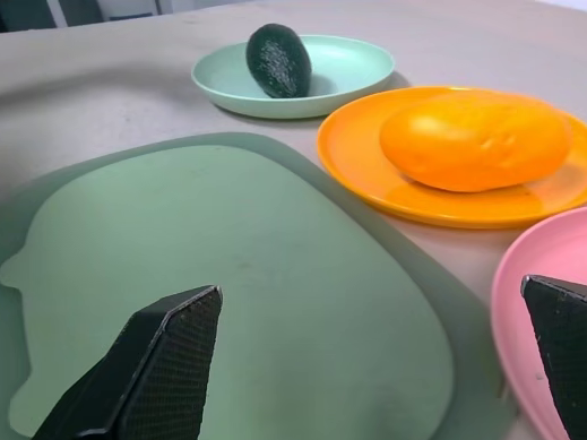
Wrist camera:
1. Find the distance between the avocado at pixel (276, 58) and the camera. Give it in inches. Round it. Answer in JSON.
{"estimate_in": 15}
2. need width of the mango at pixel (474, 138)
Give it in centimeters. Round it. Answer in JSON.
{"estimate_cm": 6}
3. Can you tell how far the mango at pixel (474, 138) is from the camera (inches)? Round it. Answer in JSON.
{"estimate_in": 10}
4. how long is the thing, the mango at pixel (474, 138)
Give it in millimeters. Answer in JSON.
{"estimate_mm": 109}
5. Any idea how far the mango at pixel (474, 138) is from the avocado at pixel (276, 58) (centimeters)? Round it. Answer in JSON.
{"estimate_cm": 20}
